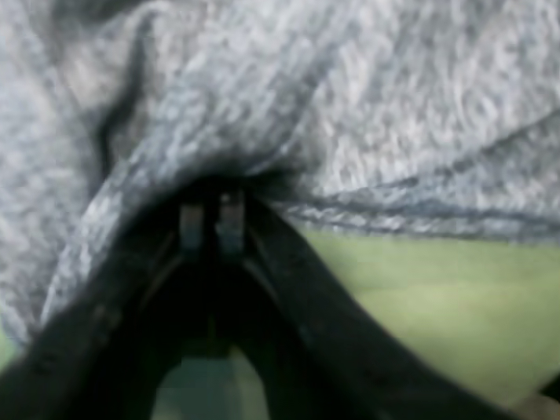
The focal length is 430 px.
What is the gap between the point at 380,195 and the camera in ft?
0.39

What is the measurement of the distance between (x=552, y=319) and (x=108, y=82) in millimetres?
138

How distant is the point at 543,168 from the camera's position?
129mm

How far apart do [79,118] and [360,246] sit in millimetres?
83

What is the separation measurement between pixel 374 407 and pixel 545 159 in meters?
0.10

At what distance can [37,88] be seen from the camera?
0.316 feet

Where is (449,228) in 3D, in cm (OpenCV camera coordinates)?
(4.6, 0.5, 12.7)

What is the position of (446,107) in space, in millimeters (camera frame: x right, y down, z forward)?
(43, -27, 120)

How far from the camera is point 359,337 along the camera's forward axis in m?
0.07

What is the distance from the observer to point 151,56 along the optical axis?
11.1 cm

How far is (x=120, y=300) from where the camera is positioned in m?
0.07

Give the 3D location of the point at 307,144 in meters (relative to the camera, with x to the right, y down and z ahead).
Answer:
(0.007, -0.017, 0.114)

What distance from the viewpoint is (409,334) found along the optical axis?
0.407 feet

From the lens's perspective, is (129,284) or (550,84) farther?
(550,84)

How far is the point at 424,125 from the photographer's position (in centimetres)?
11.9

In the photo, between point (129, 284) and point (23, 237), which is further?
point (23, 237)

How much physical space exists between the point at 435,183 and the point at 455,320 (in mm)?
39

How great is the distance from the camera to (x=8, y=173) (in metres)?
0.10

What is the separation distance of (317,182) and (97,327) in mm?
70

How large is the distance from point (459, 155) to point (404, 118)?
17 millimetres

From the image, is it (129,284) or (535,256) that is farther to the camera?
(535,256)
